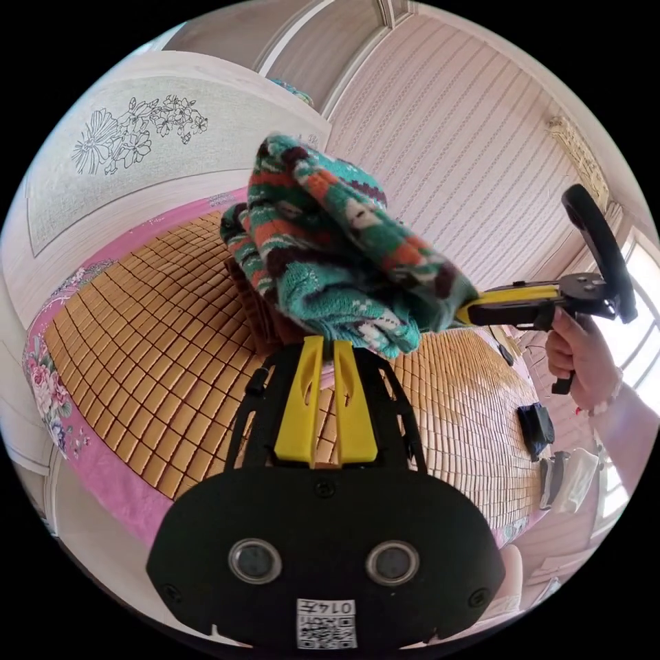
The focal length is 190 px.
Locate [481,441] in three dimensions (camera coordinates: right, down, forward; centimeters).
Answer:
(37.5, 26.2, 35.9)

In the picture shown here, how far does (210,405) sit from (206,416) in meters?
0.015

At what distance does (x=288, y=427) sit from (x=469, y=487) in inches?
17.63

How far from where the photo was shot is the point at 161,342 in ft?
0.672

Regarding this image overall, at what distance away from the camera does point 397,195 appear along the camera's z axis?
1203 mm

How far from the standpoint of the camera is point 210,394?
0.203 meters

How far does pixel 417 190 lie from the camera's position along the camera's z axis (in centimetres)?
112.8

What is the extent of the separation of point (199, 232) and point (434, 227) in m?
1.597

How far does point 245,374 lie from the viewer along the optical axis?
23.8 centimetres

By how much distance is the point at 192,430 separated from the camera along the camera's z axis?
0.559 ft

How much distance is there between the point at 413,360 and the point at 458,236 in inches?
58.85

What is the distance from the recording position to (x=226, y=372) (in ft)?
0.748

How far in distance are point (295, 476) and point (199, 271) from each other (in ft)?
1.247

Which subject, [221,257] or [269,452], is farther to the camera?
[221,257]

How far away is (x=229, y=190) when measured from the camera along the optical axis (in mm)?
530

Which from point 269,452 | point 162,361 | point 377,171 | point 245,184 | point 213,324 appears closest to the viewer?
point 269,452

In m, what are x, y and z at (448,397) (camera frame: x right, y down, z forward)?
(0.273, 0.141, 0.397)

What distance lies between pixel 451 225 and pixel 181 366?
1.794m

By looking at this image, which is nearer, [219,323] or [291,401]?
[291,401]

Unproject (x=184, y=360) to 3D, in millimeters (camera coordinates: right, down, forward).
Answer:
(-195, 31, 209)

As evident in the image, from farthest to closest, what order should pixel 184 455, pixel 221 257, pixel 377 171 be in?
pixel 377 171
pixel 221 257
pixel 184 455

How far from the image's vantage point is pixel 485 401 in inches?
18.40

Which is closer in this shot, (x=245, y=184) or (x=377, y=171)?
(x=245, y=184)
